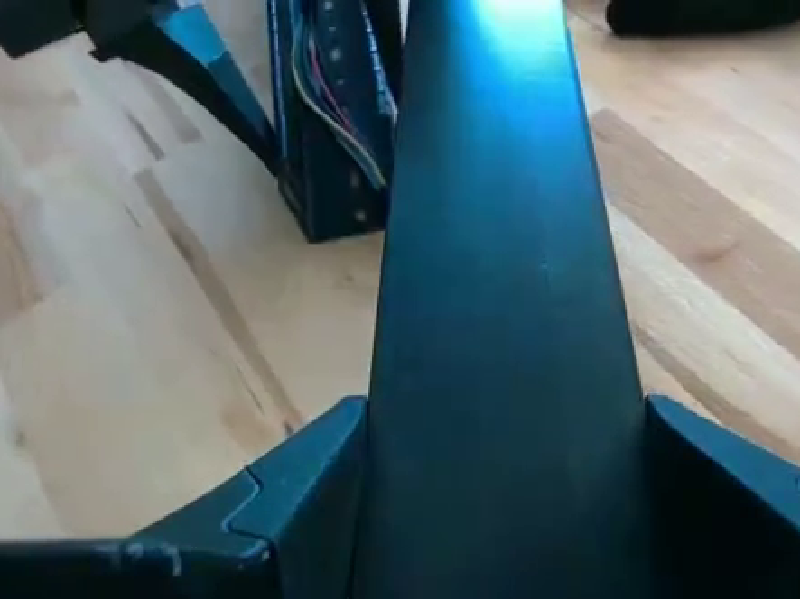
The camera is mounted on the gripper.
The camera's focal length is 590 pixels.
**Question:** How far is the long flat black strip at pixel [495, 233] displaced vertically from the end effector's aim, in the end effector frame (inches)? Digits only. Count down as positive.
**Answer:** -1.2

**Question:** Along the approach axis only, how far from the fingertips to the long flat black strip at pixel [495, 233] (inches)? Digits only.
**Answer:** 0.8

